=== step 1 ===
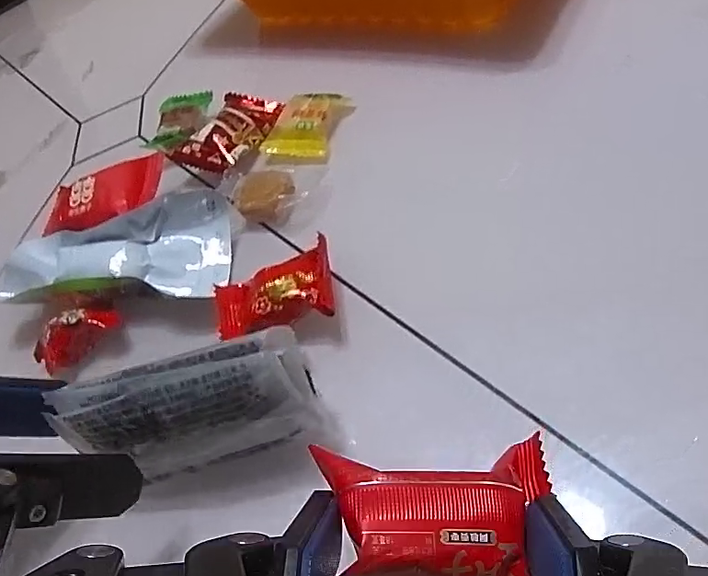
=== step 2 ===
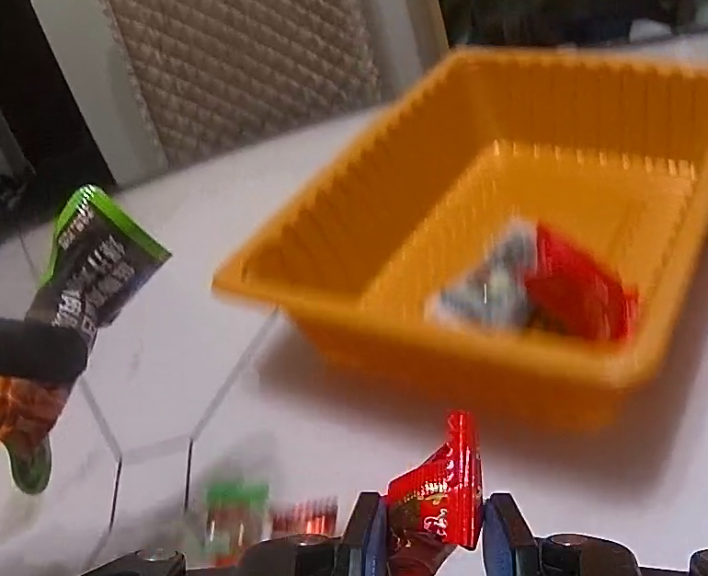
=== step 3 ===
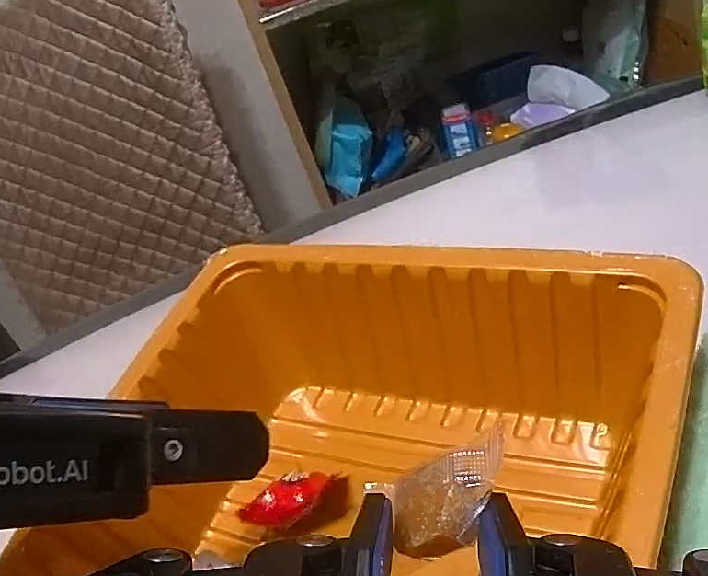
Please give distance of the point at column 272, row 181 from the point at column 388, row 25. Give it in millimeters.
366 mm
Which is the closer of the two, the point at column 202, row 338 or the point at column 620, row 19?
the point at column 202, row 338
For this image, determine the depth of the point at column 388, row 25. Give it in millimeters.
1145 mm
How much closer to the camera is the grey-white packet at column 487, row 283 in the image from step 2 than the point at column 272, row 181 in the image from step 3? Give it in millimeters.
963 mm
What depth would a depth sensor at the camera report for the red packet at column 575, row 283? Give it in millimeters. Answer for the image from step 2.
298 mm
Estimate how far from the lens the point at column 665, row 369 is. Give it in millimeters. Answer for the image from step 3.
189 mm
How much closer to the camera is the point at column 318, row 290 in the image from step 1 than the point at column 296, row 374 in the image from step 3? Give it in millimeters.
87 mm
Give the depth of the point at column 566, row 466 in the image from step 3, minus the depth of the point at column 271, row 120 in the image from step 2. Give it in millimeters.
-952 mm
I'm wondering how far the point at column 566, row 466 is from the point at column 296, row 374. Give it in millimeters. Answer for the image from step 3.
136 mm
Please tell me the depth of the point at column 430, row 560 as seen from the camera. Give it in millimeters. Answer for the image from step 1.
127 mm
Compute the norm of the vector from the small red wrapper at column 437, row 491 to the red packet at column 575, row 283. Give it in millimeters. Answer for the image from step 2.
189 mm
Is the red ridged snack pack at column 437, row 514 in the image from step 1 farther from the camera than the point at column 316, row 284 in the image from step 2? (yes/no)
no
